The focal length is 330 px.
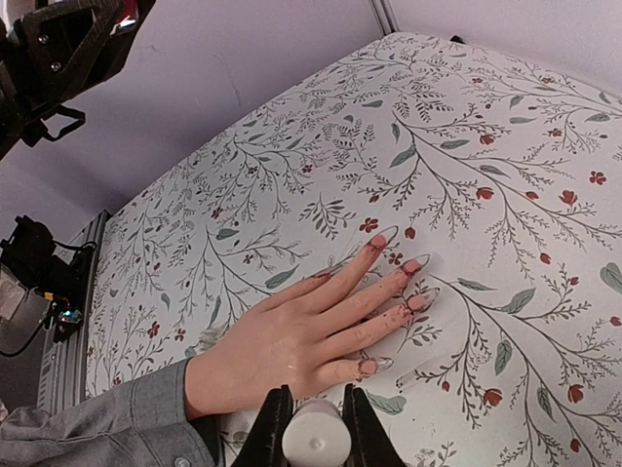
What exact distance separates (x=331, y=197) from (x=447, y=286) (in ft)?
0.504

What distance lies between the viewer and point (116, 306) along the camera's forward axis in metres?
0.382

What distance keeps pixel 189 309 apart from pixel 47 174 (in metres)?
0.514

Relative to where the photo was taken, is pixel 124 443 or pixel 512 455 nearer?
pixel 512 455

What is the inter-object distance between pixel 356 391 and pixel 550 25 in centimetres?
47.0

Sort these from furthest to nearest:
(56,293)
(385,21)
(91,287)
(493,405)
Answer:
(385,21) > (91,287) > (56,293) > (493,405)

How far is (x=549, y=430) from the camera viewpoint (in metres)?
0.131

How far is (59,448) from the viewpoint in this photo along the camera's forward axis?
0.208 m

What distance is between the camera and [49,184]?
54.4 cm

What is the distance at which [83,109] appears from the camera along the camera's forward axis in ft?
1.635

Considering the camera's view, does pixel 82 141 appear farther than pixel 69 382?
Yes

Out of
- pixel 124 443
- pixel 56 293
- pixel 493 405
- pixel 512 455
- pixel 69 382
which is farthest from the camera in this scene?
pixel 56 293

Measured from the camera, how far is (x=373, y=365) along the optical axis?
183 millimetres

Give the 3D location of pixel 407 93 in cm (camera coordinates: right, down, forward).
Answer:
(12.6, -18.5, 40.0)

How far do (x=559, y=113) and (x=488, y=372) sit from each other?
27.7 centimetres

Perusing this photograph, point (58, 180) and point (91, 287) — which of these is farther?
point (58, 180)

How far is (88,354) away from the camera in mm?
347

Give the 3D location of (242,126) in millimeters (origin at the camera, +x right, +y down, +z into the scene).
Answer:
(-120, -186, 550)

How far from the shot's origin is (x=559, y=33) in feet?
0.932

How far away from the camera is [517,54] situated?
37.5 centimetres

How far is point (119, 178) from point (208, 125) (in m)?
0.219

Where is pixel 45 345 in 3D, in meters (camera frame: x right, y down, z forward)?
(-0.442, 0.187, 0.409)
